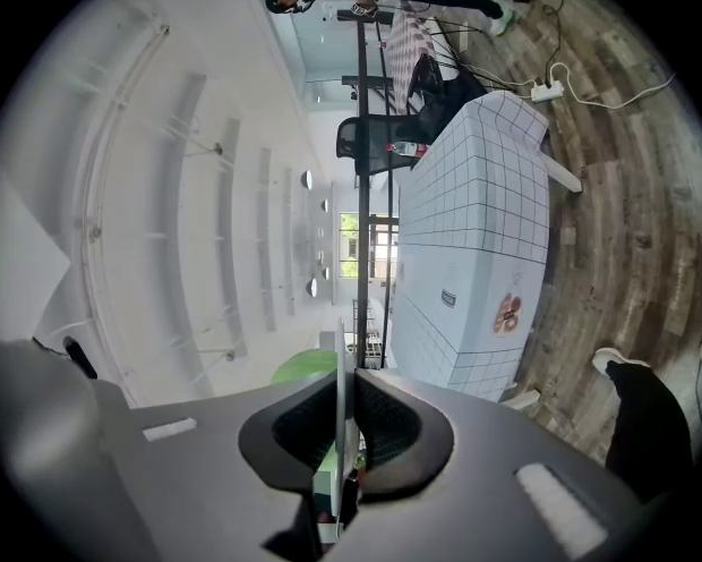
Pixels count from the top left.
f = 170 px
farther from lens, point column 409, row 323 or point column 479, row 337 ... point column 409, row 323
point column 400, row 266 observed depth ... 111 cm
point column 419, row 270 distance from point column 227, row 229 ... 370 cm
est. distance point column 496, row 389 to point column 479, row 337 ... 30 cm
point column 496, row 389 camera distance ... 47 cm
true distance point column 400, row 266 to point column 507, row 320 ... 74 cm
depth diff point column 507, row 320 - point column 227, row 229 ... -253 cm
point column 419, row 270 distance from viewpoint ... 78 cm
